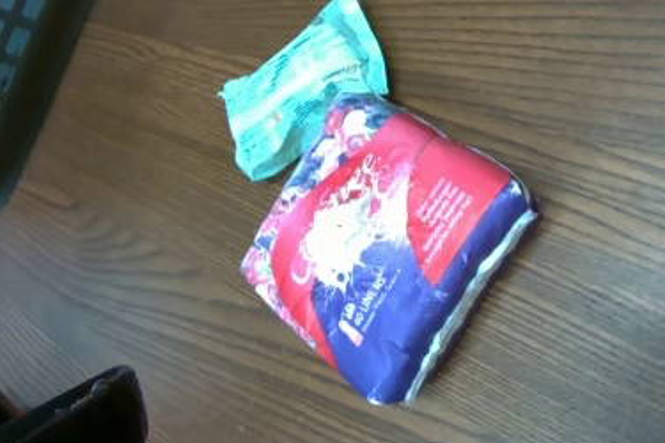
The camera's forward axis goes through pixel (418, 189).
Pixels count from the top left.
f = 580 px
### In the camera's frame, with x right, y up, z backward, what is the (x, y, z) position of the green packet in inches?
(-2.2, 3.1, -14.1)

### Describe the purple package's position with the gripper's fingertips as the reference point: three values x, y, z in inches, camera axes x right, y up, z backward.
(-0.3, 0.8, -7.4)

